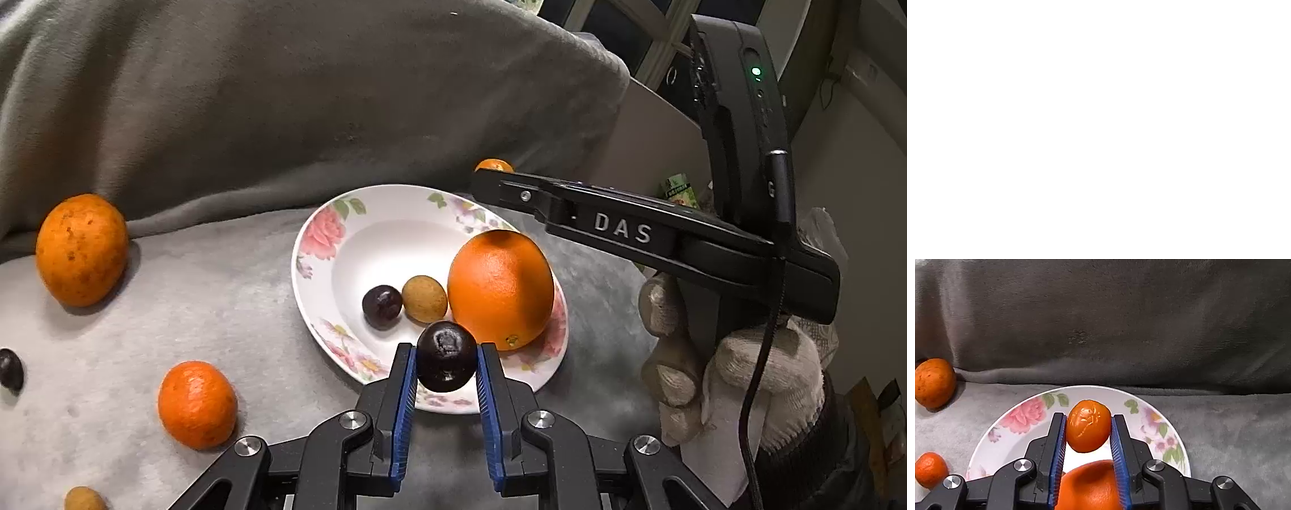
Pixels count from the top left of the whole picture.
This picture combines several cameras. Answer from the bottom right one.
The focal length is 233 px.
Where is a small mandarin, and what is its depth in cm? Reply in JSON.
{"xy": [1089, 431], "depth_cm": 11.4}
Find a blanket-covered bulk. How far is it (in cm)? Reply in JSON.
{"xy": [1121, 285], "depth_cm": 18.1}
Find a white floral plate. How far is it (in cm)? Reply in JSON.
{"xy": [1023, 426], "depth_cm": 20.9}
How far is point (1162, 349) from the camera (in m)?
0.210
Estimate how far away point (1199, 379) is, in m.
0.219
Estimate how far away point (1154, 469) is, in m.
0.076
